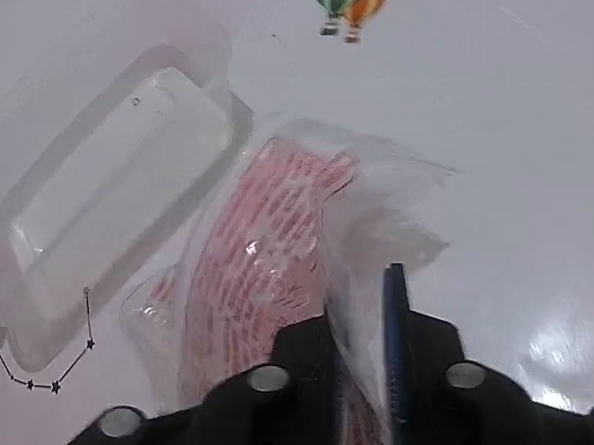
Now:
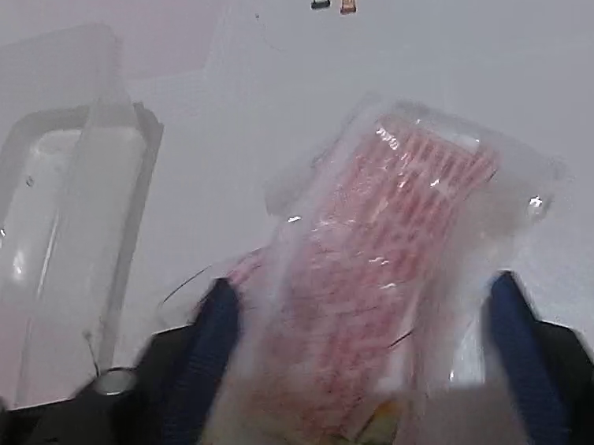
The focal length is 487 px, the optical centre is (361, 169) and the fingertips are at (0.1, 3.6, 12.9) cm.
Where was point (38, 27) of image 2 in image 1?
[87, 14]
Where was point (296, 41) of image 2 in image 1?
[301, 64]
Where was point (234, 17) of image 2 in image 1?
[255, 33]
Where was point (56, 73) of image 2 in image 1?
[95, 59]
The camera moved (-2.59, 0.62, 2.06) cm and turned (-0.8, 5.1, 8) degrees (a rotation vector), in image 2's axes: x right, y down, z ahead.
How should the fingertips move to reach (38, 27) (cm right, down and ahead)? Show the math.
Same point in image 1: (87, 14)
Lens distortion: too large to triangulate
Depth ≈ 24.0 cm
Right of the camera ≈ -19.7 cm
Down from the camera ≈ -8.7 cm
Offset = (right, down, depth) − fingertips = (-19.7, -8.7, 24.0) − (0.1, 3.6, 12.9) = (-19.8, -12.3, 11.1) cm
Between the fingers? no
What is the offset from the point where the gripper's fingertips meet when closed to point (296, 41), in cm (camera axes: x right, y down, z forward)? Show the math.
Same point in image 1: (301, 64)
Lens distortion: small
With the camera's turn undone = (301, 64) rotated by (0.8, -5.1, -8) degrees = (241, 68)
Parallax in x = 241 − 296 = -55 px
Pixels from centre = 241 − 361 = -120 px
Depth = (focal length × move right − pixels from centre × move ahead) / parallax = (487 × (-2.59) − (-120) × 2.06) / (-55) = (-1261.33 − (-247.2)) / (-55) = -1014.13 / (-55) = 18.4 cm
Right of the camera ≈ -2.5 cm
Down from the camera ≈ -5.0 cm
Offset = (right, down, depth) − fingertips = (-2.5, -5.0, 18.4) − (0.1, 3.6, 12.9) = (-2.6, -8.6, 5.5) cm
Between the fingers? no
